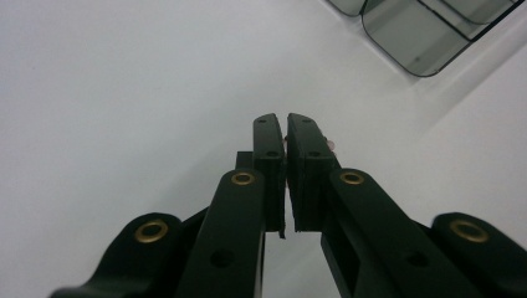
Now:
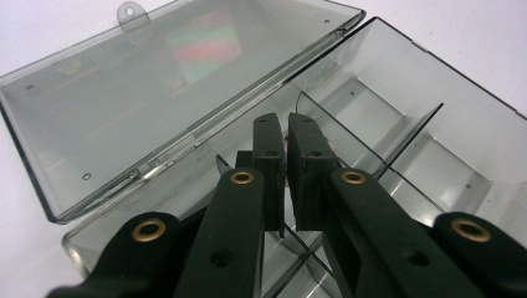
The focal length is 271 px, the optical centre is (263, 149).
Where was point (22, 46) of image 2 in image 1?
out of view
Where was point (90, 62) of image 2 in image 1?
out of view
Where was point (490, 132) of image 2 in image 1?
out of view
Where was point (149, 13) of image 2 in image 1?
out of view
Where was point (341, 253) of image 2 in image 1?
on the gripper
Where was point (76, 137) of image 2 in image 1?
out of view
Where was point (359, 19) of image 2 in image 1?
out of view
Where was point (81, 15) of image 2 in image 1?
out of view
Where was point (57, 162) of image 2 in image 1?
out of view
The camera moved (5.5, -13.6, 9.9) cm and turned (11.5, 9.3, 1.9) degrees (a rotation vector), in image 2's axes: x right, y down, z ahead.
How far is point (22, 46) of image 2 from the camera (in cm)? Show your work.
Same point in image 1: out of view, so can't triangulate
Estimated depth ~ 17.6 cm
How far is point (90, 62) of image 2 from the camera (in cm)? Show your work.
Same point in image 1: out of view, so can't triangulate
Estimated depth ~ 17.3 cm
